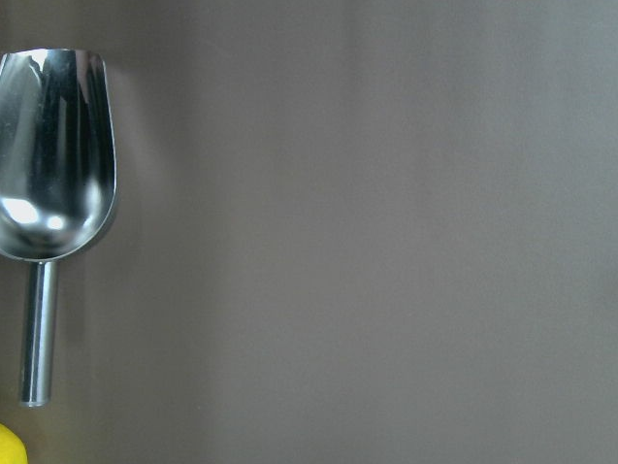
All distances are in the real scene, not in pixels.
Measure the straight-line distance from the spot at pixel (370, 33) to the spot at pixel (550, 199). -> Approximately 18.2 centimeters.
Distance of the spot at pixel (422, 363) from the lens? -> Approximately 35.2 centimeters.
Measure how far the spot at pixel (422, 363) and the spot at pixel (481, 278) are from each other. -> Approximately 8.1 centimeters.
